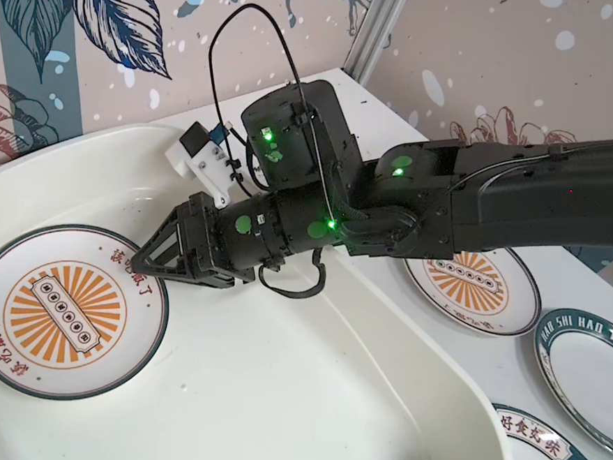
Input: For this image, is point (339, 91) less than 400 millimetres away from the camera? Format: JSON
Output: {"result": false}
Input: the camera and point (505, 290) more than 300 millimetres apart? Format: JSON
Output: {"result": true}
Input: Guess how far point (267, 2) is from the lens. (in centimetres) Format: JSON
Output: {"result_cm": 70.2}
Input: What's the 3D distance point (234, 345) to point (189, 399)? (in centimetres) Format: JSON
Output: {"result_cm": 7.2}
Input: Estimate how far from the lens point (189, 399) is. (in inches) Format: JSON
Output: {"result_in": 16.0}
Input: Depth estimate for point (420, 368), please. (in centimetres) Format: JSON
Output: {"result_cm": 44.9}
